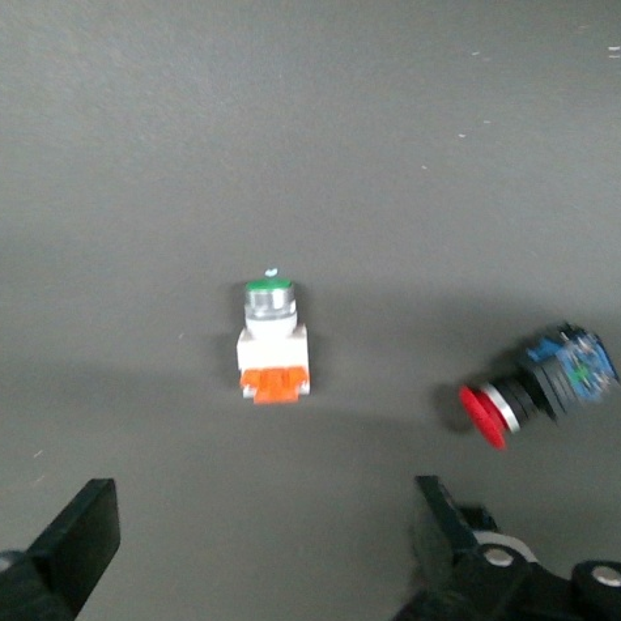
Increasing the gripper's distance from the red-capped switch at [541, 385] requires a lateral move to the left.
In the frame, the red-capped switch at [541, 385] relative to the white switch at [273, 352] is on the right.
